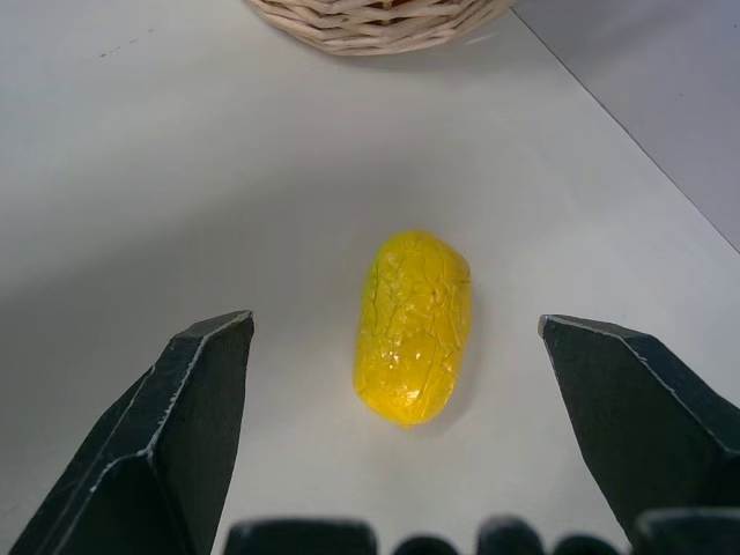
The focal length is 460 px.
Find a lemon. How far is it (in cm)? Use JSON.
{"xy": [417, 303], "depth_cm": 17.4}
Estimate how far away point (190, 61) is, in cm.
24.2
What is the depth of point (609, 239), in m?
0.25
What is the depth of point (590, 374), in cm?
8.4
